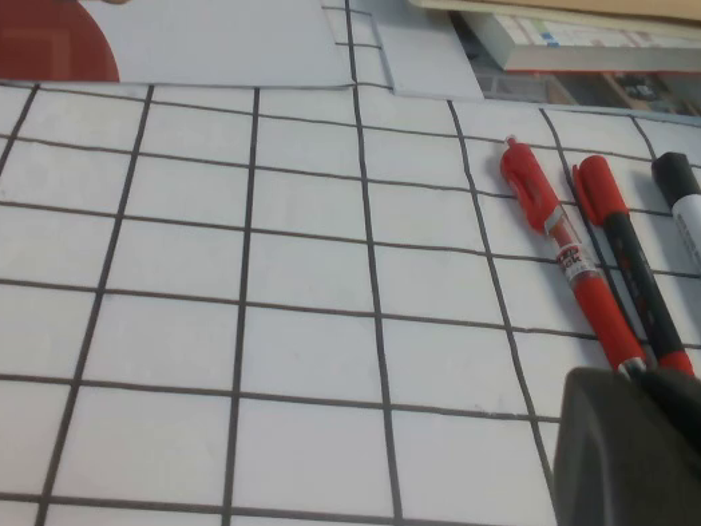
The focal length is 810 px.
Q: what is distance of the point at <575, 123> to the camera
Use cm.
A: Approximately 41.0 centimetres.
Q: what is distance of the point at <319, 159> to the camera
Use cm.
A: Approximately 35.2 centimetres.
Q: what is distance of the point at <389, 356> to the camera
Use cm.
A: Approximately 27.7 centimetres.
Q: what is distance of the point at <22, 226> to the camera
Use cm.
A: Approximately 29.1 centimetres.
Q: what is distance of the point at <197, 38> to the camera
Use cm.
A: Approximately 40.7 centimetres.
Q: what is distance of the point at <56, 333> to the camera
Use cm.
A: Approximately 25.9 centimetres.
